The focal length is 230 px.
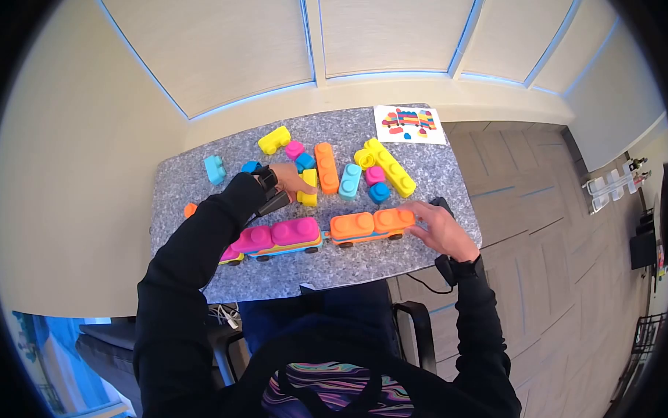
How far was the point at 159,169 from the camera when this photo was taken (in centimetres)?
63.6

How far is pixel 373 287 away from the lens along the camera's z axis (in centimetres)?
61.4

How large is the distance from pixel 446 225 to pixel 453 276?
113 millimetres

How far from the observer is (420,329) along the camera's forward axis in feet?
1.528

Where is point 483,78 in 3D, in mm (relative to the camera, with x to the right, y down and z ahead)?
(1076, -958, 1170)

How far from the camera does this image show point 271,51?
0.918 meters

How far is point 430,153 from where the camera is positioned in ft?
1.988

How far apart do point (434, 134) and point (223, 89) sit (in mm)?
1171

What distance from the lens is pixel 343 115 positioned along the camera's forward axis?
651 mm

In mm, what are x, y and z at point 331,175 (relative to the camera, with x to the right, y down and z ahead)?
(-7, -82, 553)

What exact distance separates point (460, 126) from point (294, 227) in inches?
62.61

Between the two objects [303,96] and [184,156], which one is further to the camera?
[303,96]

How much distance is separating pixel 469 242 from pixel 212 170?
655 millimetres

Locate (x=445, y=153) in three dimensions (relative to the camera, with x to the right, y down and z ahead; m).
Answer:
(0.331, -0.168, 0.605)

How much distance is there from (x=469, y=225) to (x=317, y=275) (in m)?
0.429

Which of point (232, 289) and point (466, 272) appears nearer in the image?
point (466, 272)

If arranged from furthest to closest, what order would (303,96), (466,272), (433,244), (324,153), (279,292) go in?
(303,96) → (324,153) → (279,292) → (433,244) → (466,272)

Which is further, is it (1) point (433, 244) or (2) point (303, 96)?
(2) point (303, 96)

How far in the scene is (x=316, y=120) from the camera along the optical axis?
64.8cm

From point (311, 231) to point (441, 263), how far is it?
10.48 inches

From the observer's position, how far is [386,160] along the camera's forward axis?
21.99 inches

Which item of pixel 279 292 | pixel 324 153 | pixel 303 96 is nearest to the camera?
pixel 279 292

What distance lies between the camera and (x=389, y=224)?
452 mm
